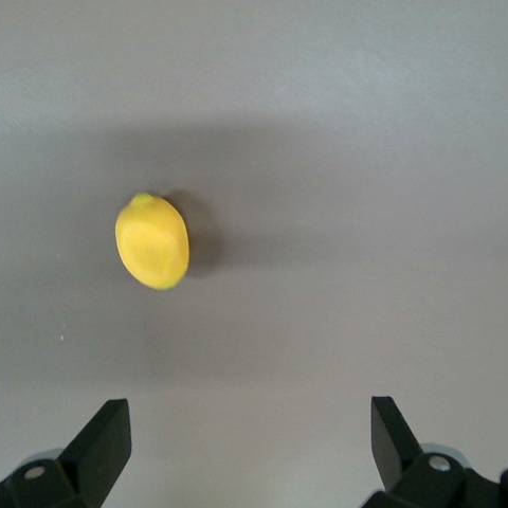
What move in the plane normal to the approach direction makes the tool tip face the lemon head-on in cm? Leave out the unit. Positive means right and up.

(-9.8, 5.4)

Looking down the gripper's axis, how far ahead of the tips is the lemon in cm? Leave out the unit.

20.4

